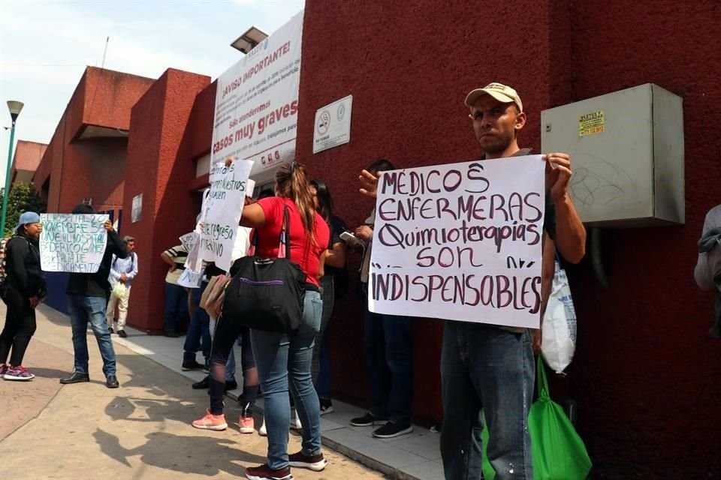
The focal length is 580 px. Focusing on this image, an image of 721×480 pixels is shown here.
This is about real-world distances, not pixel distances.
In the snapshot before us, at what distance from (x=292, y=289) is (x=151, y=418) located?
7.80 feet

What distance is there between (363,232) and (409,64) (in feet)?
5.51

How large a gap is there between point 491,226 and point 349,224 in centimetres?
309

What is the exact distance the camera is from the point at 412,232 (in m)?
2.62

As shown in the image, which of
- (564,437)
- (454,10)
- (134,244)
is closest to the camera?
(564,437)

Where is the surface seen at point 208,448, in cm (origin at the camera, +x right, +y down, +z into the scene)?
(-105, 144, 402)

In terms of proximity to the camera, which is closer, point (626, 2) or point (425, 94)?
point (626, 2)

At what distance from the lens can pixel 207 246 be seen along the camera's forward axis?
390 centimetres

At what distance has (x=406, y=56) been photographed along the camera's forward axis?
191 inches

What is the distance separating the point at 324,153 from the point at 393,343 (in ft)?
7.78

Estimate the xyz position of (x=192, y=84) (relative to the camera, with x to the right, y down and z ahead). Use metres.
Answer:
(-3.18, -2.96, 11.05)

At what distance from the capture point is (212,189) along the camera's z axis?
3.96m

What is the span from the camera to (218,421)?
175 inches

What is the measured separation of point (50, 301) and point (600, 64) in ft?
57.0

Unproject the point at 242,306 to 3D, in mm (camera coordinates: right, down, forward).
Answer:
(-640, 362, 3174)

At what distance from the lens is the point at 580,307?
348 cm

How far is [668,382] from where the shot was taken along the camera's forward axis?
10.0 ft

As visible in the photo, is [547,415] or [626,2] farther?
[626,2]

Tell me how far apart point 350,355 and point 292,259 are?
209 centimetres

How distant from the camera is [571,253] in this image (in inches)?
84.4

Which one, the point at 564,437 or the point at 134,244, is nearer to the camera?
the point at 564,437

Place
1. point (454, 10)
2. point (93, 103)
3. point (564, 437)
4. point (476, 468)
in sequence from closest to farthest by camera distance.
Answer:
point (476, 468)
point (564, 437)
point (454, 10)
point (93, 103)

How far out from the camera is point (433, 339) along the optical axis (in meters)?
4.36
